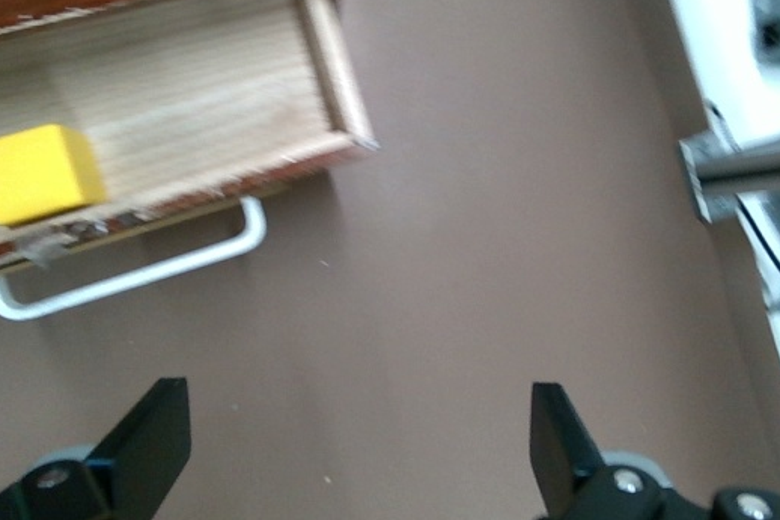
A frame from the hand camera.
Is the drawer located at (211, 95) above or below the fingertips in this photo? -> Above.
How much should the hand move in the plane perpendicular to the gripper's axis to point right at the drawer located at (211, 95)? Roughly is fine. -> 12 cm to the left, 9 cm up.
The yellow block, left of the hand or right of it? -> Left.
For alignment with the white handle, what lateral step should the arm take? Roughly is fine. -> 25 cm to the left.
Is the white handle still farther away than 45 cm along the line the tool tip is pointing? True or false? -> False.
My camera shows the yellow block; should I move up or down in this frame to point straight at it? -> Up.
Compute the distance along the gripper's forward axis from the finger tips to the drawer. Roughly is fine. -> Around 25 cm.
